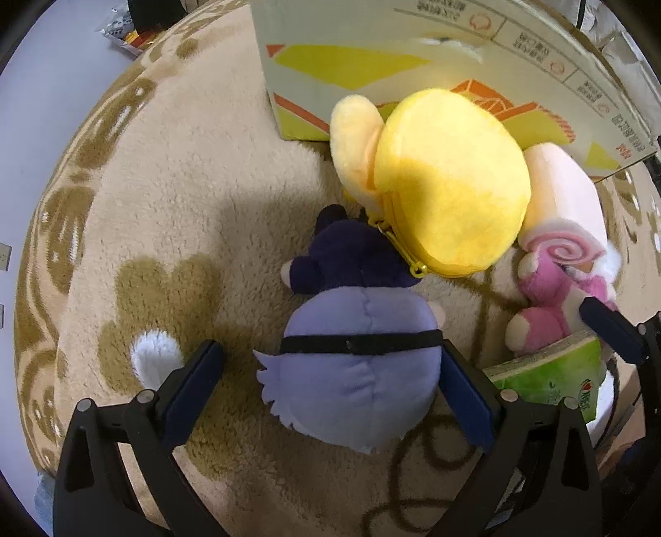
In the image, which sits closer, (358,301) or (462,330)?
(358,301)

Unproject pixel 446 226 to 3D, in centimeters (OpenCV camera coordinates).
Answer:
(4.5, -1.6, 8.7)

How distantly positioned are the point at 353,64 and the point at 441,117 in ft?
0.126

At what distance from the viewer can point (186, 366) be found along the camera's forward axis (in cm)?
8.4

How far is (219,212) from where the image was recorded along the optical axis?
12.7cm

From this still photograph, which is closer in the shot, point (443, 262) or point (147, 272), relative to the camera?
point (443, 262)

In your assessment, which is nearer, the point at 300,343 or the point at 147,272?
the point at 300,343

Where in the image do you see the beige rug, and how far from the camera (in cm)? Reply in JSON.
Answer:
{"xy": [165, 206], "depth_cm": 12.6}

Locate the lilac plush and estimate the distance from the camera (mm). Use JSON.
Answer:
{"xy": [355, 372], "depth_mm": 74}

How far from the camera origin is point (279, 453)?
103 mm

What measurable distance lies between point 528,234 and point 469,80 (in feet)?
0.269

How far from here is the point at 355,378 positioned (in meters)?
0.074

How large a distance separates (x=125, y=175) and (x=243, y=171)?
0.315 feet

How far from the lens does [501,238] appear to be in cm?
9.4

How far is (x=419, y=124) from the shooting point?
0.238ft

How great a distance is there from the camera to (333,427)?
7.7 cm

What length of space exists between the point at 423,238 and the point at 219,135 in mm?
133

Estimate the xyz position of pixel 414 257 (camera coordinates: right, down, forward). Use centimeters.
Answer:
(3.4, -0.5, 9.4)

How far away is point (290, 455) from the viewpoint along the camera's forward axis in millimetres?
103
